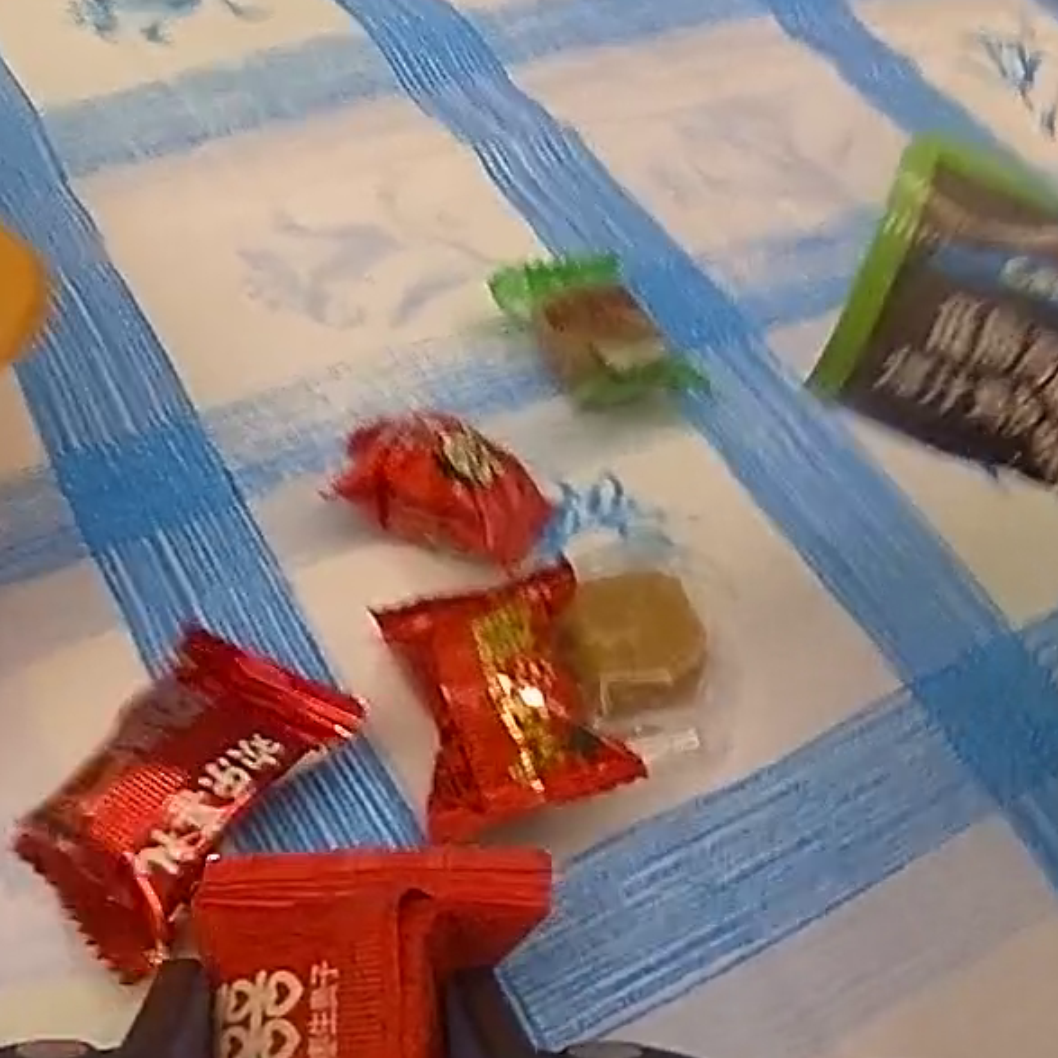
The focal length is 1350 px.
An instruction says 'move ___ from the green-wrapped sweet at column 595, row 330 to reach the red wrapped candy at column 186, row 799' in the camera's view. Which word would make it wrong, left or right? Answer: right
Suppose you stand behind the camera facing the same way. Which shoulder, right or left, is the red wrapped candy at column 186, row 799 closer to? Answer: left
